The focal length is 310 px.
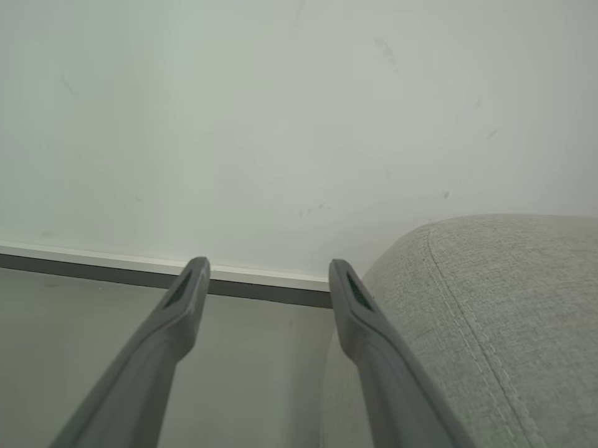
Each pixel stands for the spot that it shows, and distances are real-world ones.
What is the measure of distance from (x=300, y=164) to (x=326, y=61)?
0.435ft

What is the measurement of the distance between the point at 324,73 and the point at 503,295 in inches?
13.21

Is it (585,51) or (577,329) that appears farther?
(585,51)

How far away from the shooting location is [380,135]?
431 millimetres

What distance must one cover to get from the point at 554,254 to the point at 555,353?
71 mm

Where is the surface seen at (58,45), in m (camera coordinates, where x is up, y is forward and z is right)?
(0.239, 0.383, -0.319)

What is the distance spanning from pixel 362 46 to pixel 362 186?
17.9cm

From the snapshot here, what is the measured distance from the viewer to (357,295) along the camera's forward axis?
0.091m

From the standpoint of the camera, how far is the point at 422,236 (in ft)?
0.778

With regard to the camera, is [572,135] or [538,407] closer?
[538,407]

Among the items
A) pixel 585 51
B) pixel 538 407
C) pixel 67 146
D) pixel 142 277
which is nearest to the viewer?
pixel 538 407

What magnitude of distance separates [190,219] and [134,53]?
24.8cm

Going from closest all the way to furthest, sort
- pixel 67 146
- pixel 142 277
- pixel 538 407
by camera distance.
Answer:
pixel 538 407 → pixel 67 146 → pixel 142 277

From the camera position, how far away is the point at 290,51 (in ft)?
1.266

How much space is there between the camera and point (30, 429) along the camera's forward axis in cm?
33.0

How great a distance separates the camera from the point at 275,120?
426 millimetres

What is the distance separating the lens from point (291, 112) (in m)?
0.421

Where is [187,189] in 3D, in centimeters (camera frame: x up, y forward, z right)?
(5.6, 48.1, -18.1)

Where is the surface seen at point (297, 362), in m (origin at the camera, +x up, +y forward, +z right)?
(-0.224, 0.477, -0.004)

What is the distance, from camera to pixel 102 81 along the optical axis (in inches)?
15.93

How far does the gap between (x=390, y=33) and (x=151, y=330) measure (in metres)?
0.416

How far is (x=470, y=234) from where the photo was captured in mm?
210

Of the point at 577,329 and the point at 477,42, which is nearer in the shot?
the point at 577,329
